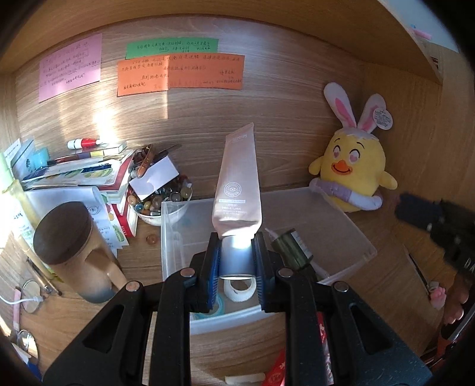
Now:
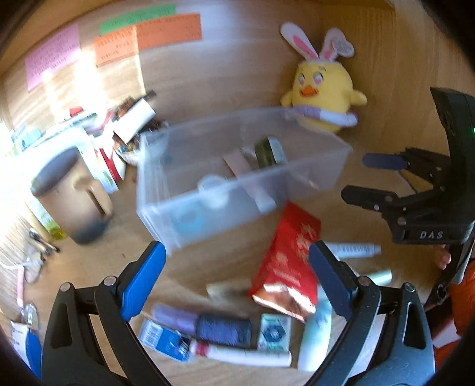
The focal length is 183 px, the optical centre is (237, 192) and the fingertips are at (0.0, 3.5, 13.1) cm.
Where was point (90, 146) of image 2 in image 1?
[103, 204]
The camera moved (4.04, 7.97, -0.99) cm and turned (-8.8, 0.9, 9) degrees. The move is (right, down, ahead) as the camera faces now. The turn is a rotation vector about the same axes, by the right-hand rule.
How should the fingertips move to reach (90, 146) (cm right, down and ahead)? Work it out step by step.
In image 1: (103, 204)
Lens distortion: too large to triangulate
Estimated depth ≈ 19.8 cm
Right of the camera ≈ -21.5 cm
Down from the camera ≈ -6.7 cm
From the fingertips = (right, down, depth) − fingertips = (-21.5, -6.7, 19.8) − (0.0, 3.5, 13.1) = (-21.5, -10.2, 6.7) cm
Is that point where the fingertips would close? no
